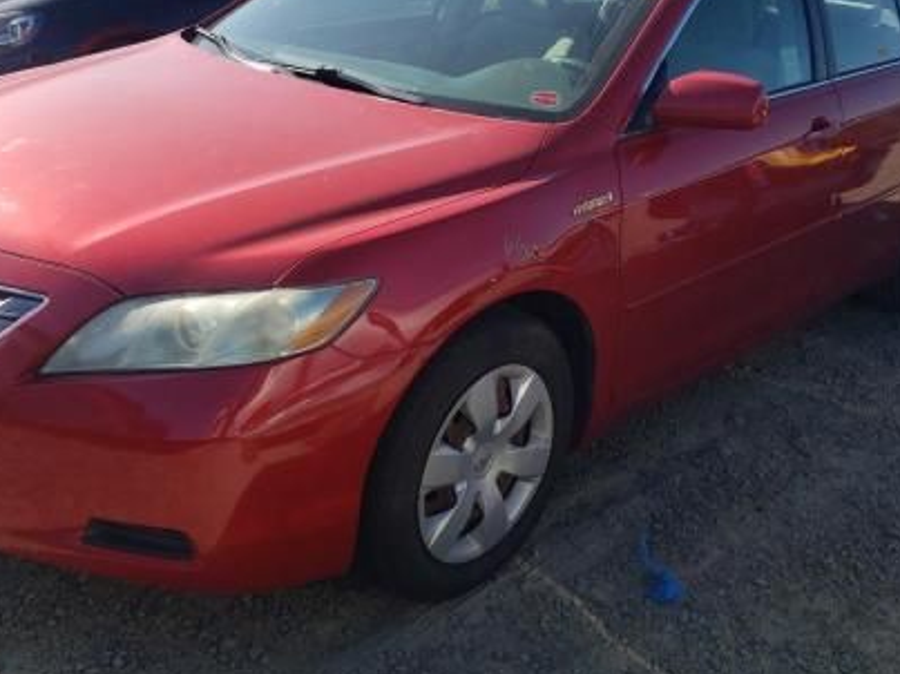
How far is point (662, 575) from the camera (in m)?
2.906
